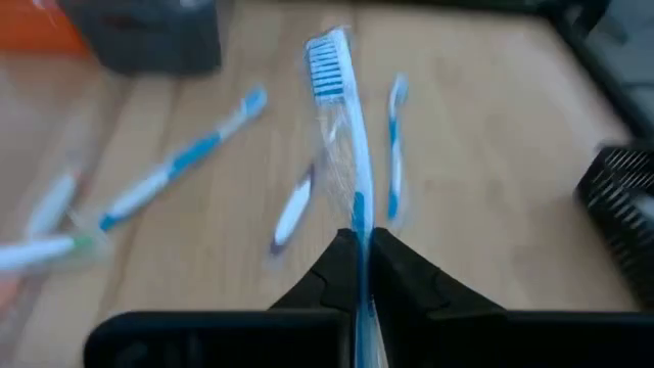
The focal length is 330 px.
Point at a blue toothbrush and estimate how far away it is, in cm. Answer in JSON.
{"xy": [139, 194], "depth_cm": 25.7}
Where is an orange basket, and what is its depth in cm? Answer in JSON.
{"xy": [37, 30], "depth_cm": 32.4}
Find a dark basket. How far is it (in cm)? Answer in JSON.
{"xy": [618, 178], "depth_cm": 25.8}
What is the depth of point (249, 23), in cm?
42.2
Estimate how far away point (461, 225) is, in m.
0.280
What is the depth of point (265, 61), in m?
0.379
